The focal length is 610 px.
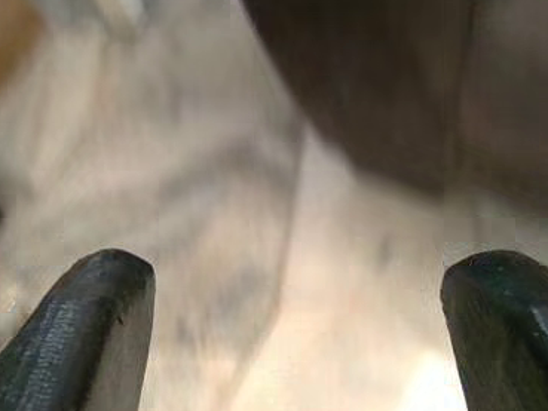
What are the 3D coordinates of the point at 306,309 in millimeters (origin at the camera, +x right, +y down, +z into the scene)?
(41, 131, 750)

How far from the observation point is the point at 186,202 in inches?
33.81

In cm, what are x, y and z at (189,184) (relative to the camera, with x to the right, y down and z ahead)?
(-12.2, -2.9, 87.3)

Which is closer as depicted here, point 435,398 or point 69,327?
point 69,327

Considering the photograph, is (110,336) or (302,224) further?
(302,224)

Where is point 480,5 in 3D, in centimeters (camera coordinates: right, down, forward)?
(13.2, -12.8, 39.9)

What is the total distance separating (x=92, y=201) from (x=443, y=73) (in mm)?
590

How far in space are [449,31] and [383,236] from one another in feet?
1.27

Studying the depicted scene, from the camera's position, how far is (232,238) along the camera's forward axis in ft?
2.69

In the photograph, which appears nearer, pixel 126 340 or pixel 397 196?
pixel 126 340

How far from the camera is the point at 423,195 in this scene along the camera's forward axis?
802 millimetres

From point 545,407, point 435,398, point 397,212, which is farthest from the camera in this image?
point 397,212

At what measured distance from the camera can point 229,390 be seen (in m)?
0.72

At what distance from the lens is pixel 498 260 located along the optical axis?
93 millimetres

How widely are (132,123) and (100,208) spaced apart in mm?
150

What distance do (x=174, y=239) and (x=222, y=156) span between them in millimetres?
143

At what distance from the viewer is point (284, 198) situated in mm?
835

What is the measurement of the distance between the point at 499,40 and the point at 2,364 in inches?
16.28

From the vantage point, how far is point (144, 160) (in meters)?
0.91

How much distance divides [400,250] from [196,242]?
0.892 feet

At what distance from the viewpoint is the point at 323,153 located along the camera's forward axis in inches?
33.73

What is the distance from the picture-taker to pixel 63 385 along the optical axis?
2.42 inches

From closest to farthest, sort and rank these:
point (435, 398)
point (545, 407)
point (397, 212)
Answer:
point (545, 407)
point (435, 398)
point (397, 212)
